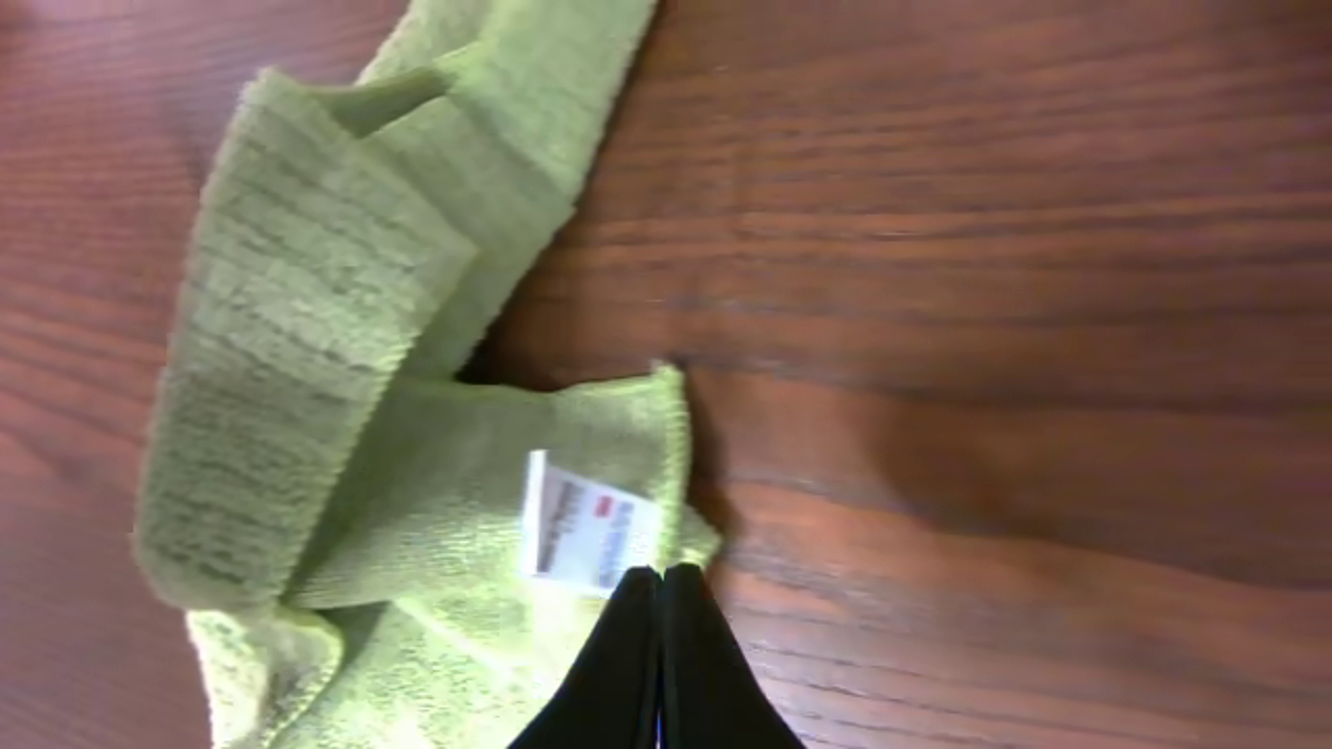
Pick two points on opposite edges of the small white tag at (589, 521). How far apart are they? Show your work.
Real span ~ 2.2 cm
Edges: (582, 593), (594, 482)
Span in the image = sqrt((594 - 582)**2 + (593 - 482)**2) = 112 px
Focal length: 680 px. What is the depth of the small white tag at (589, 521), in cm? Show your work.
Distance = focal length * real span / span in the image = 680 * 2.2 / 112 = 13.4 cm
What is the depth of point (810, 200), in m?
0.156
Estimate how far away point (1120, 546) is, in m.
0.124
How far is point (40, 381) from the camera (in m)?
0.265
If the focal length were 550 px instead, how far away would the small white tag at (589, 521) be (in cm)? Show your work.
Distance = focal length * real span / span in the image = 550 * 2.2 / 112 = 10.8 cm
